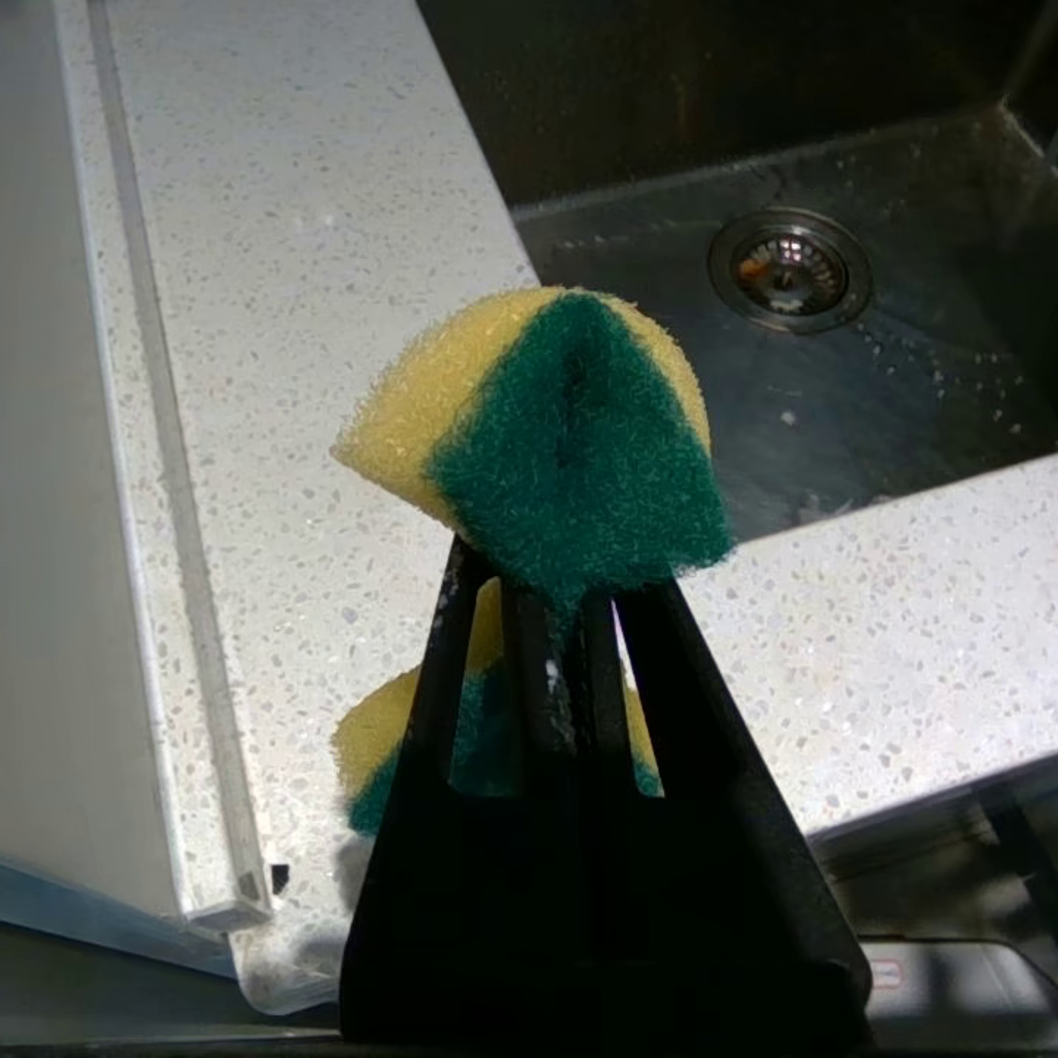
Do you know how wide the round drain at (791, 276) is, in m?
Approximately 0.117 m
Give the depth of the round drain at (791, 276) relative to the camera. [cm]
Approximately 69.6 cm
